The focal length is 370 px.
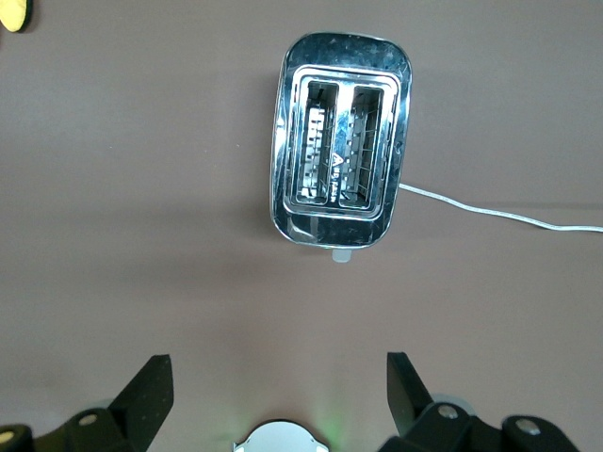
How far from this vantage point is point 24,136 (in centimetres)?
59.4

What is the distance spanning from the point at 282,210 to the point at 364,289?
28.6 cm

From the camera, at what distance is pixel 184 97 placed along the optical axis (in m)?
0.585

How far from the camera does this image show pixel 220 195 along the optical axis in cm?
61.8

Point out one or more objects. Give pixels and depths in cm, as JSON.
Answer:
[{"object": "chrome-topped cream toaster", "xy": [341, 138], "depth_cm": 42.5}]

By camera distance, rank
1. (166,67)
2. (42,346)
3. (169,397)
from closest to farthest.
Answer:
1. (169,397)
2. (166,67)
3. (42,346)

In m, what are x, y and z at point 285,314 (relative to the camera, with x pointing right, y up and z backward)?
(-0.032, -0.159, -0.664)

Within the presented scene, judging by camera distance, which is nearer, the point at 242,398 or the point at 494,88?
the point at 494,88

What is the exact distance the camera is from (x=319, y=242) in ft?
1.476

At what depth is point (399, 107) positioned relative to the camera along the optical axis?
1.367 ft

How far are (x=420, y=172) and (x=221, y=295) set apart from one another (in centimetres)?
40.7

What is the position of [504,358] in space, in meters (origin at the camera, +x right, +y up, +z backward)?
(0.382, -0.249, -0.687)

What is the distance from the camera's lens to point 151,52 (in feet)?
1.871

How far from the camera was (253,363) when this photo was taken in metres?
0.685

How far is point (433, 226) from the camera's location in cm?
63.2

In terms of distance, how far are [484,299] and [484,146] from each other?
10.83 inches

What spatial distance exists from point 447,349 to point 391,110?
1.574ft

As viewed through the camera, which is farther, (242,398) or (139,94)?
(242,398)
